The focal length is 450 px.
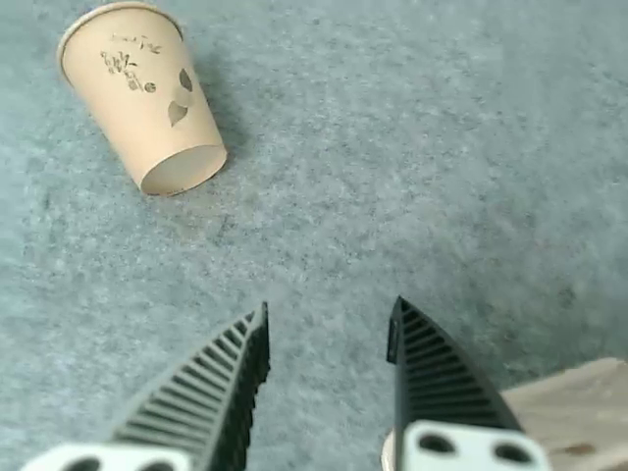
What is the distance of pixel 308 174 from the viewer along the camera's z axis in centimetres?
26.8

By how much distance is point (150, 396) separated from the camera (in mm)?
90

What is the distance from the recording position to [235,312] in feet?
0.814

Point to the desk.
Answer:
[441, 147]

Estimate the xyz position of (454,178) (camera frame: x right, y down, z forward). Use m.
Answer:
(0.089, -0.032, 0.266)

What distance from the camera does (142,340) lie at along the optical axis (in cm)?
24.7

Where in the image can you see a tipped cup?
(143, 97)

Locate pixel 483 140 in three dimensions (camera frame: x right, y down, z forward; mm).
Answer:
(108, -55, 270)

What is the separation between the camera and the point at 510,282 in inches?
10.01

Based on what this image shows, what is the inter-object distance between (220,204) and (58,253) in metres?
0.094

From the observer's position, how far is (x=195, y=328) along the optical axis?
24.7 cm

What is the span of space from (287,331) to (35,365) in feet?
0.452

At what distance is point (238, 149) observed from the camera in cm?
27.1

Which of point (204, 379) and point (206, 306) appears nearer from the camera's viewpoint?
point (204, 379)

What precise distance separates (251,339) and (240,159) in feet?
0.581

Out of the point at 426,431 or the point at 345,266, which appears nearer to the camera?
the point at 426,431

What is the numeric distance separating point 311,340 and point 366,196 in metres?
0.089

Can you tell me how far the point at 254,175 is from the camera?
0.267 metres

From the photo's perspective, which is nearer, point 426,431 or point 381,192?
point 426,431
